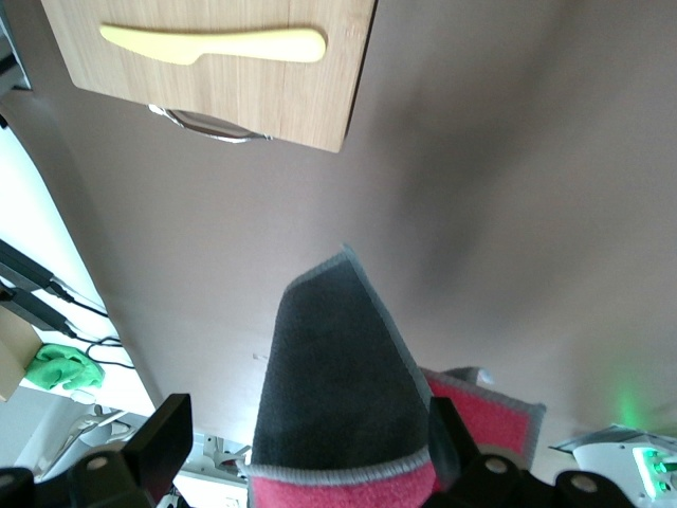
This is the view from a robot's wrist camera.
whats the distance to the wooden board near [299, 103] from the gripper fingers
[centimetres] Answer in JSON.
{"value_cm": 24.3}

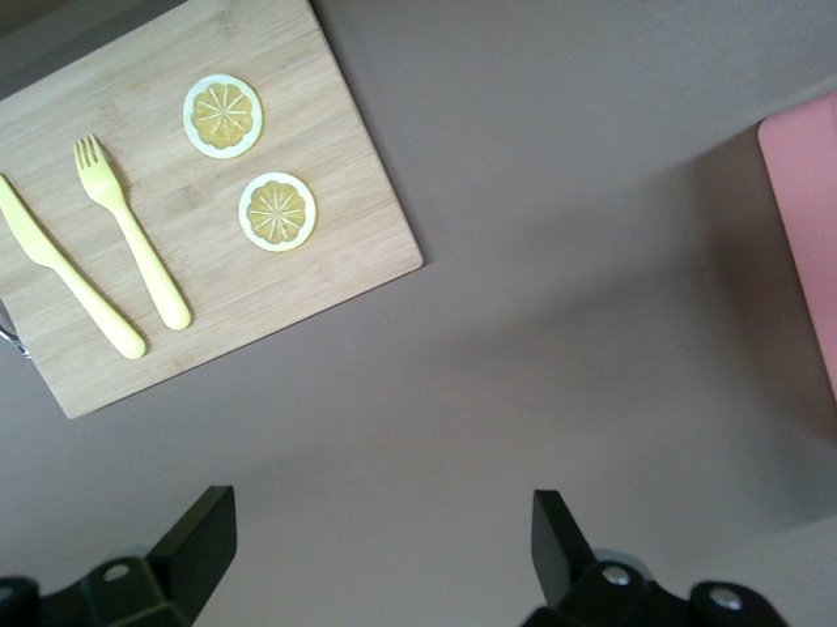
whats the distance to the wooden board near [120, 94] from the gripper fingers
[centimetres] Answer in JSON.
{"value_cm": 37.0}

